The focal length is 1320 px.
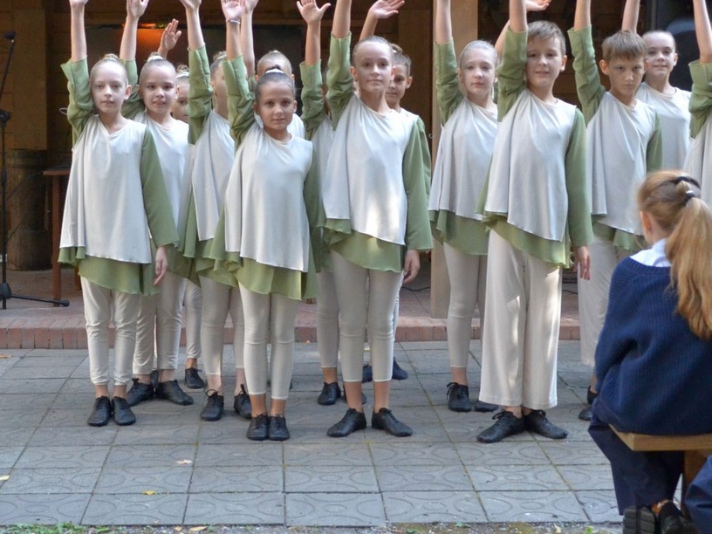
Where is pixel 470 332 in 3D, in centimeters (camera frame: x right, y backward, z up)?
(58, -669, -33)

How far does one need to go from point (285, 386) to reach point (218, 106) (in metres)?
1.46

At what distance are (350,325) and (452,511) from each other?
1.29 meters

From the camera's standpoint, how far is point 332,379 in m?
6.44

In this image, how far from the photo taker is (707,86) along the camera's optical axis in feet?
19.0

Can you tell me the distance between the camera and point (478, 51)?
6169mm

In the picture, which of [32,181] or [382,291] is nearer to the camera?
[382,291]

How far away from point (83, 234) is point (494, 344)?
1912mm

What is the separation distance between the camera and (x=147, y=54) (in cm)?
1205

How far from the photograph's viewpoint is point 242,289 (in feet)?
18.6

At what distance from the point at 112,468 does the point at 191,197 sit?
1.42m

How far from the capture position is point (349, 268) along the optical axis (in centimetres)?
578

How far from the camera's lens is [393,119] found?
577 cm

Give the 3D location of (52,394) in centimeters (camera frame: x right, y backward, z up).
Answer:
(-149, -664, -63)

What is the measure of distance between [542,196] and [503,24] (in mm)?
6529

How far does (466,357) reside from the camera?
20.7ft

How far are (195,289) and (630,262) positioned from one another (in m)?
3.33

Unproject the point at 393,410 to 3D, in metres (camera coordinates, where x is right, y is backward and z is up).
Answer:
(0.18, -6.24, -0.68)

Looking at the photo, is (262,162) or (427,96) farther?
(427,96)

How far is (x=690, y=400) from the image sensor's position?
3704 millimetres

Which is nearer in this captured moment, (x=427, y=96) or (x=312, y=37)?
(x=312, y=37)
